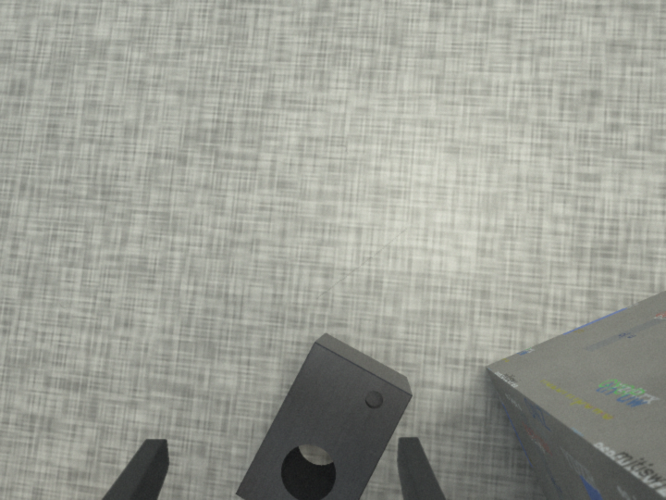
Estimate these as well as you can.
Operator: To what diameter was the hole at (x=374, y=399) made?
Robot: approximately 0.7 cm
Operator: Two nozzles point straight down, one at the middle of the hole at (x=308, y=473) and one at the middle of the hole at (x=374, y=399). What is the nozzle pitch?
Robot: approximately 4.0 cm
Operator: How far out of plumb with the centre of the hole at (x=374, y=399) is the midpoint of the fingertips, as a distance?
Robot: approximately 2.5 cm
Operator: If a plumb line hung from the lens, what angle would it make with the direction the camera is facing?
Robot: approximately 7 deg
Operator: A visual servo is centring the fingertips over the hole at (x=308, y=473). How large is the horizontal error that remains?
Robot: approximately 2.9 cm
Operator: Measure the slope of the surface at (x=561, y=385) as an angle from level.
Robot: approximately 90 deg
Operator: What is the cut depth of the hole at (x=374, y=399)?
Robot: approximately 0.5 cm
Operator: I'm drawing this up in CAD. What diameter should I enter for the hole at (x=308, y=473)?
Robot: approximately 2.3 cm
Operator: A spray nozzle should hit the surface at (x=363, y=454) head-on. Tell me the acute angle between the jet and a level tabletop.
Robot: approximately 90 deg
